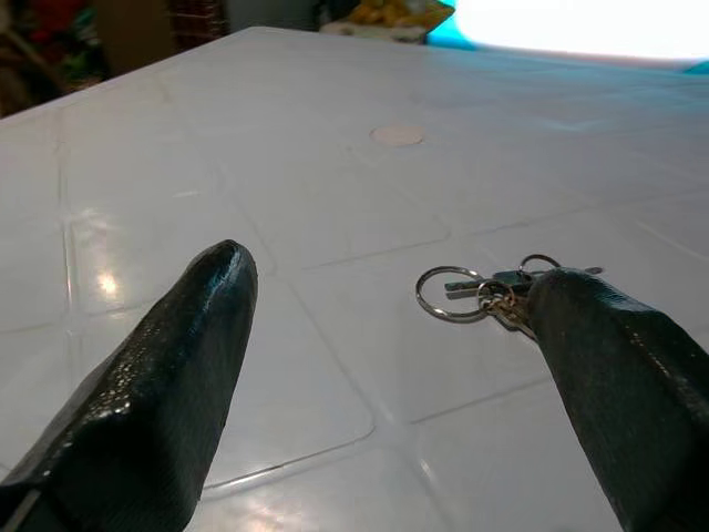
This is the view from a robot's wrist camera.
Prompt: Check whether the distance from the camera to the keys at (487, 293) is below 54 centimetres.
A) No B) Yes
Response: B)

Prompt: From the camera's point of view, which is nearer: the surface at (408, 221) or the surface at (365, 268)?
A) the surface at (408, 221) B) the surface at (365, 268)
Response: B)

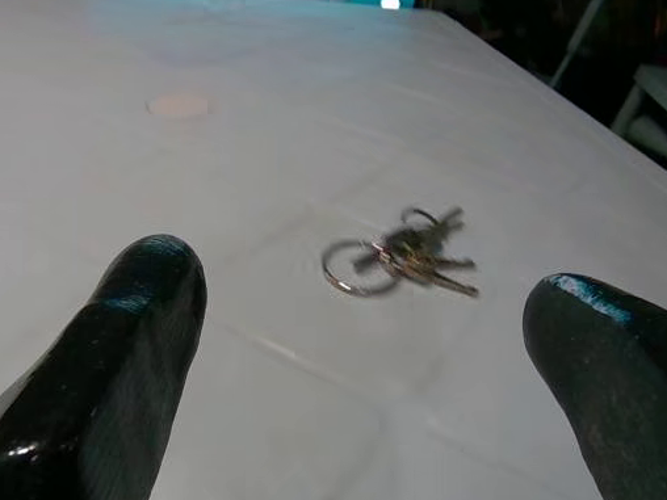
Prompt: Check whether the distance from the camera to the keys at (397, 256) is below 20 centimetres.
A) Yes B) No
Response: B)

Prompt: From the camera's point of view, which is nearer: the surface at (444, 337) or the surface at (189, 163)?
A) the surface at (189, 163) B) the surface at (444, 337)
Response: B)

